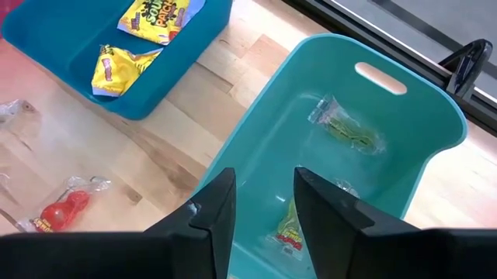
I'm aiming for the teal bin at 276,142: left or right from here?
right
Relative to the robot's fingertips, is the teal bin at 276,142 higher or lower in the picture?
higher
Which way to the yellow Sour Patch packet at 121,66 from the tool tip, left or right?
left
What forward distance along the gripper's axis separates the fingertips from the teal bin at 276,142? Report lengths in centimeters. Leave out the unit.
14.0
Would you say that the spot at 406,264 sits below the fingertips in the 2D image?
yes
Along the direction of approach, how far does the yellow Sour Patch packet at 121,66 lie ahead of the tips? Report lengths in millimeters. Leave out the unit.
166
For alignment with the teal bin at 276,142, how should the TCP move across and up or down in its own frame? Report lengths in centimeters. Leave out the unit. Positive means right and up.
[1.8, -3.8]
